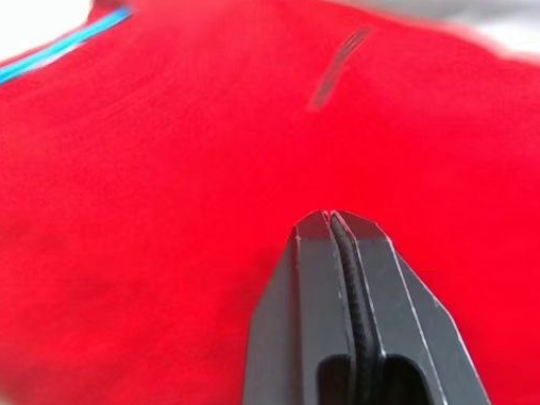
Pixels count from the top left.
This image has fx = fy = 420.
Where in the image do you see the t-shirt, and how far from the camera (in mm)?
(157, 203), 115 mm
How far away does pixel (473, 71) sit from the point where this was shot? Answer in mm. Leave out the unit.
136
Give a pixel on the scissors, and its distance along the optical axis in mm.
No scissors visible.
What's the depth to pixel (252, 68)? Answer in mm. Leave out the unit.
149
